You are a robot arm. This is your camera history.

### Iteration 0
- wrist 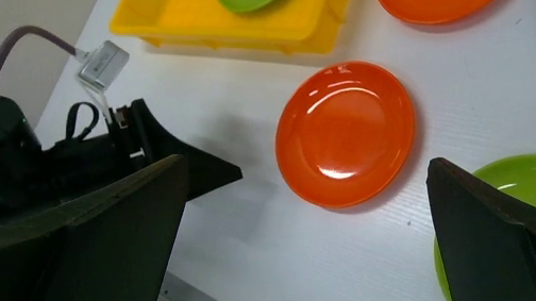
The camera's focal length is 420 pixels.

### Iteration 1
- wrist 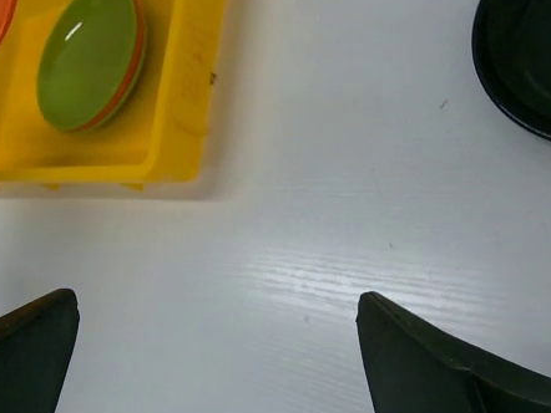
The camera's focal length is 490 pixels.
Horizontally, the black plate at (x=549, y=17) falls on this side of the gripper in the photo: right
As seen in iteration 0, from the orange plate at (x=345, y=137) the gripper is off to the left.
